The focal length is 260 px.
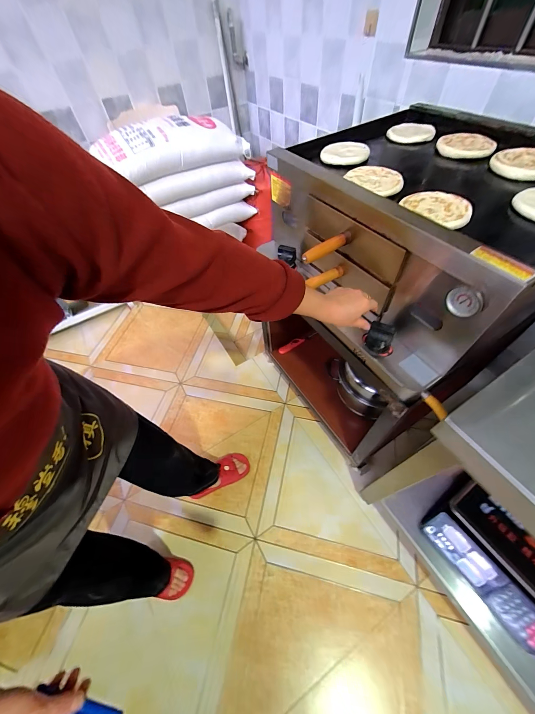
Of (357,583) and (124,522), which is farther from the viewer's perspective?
(124,522)

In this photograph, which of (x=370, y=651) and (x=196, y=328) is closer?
(x=370, y=651)

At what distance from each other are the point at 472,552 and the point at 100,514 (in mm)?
1225

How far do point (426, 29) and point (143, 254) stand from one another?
1.386 m

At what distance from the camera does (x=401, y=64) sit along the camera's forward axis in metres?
0.948

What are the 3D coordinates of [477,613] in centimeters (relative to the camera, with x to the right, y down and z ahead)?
(55.6, 67.9, 70.1)

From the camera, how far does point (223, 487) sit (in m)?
1.066

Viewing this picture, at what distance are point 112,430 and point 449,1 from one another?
1.658 m

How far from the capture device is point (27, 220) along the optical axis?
145mm

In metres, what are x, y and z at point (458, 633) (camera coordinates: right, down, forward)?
(0.567, 0.820, 0.786)

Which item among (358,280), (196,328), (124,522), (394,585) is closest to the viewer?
(358,280)

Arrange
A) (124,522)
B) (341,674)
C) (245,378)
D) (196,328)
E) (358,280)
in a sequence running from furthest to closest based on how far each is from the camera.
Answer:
(196,328), (245,378), (124,522), (341,674), (358,280)

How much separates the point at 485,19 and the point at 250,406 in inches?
64.53

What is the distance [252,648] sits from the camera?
803 millimetres

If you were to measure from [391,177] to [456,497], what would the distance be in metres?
0.840

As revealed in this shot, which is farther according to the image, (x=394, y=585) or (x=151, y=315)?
(x=151, y=315)

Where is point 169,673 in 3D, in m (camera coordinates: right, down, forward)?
(-0.298, 0.962, 0.805)

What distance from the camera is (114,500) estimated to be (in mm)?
1057

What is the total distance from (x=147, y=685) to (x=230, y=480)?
59.7cm

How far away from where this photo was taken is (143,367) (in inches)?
55.95

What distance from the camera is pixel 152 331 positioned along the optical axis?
1.601 meters

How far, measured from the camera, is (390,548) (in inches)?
35.69

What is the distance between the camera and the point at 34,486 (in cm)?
34.8
